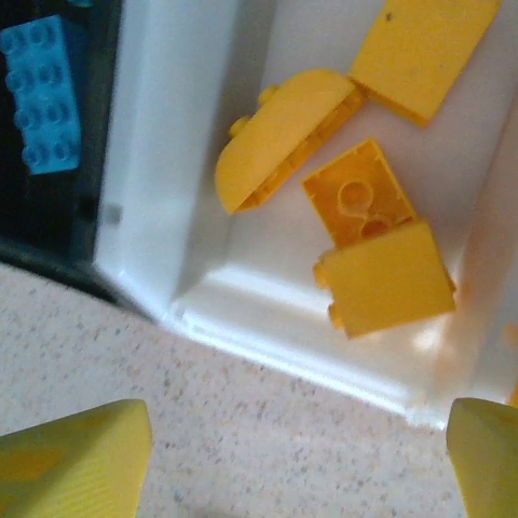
Operator: Which one, the blue brick near (42,49) or the yellow lego near (303,110), is not the leftmost of the two?
Robot: the yellow lego
Operator: On a centred gripper, which side is a bumper pad against the blue brick near (42,49) least needed, left or right?
Robot: right
